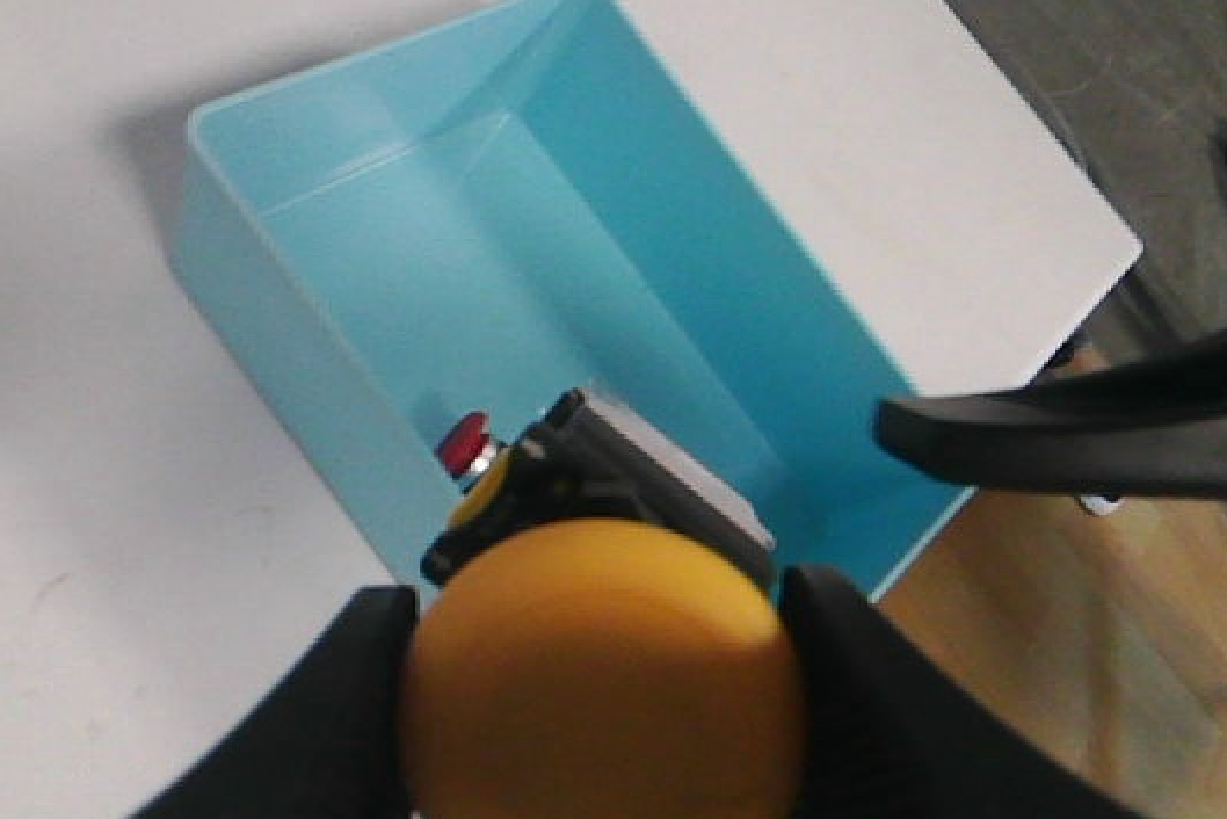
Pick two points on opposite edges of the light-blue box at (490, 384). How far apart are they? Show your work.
Physical span ≈ 25.1 cm
Opposite edges: (339, 497), (757, 188)
Span in the image = √((757 − 339)² + (497 − 188)²) = 520 px
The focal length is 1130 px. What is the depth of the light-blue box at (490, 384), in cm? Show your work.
Distance = focal length × physical span ÷ span in the image = 1130 × 25.1 ÷ 520 = 54.5 cm
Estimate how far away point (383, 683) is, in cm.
10.2
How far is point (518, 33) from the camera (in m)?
0.57
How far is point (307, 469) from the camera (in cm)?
50.4
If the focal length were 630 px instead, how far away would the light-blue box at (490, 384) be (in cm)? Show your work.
Distance = focal length × physical span ÷ span in the image = 630 × 25.1 ÷ 520 = 30.4 cm
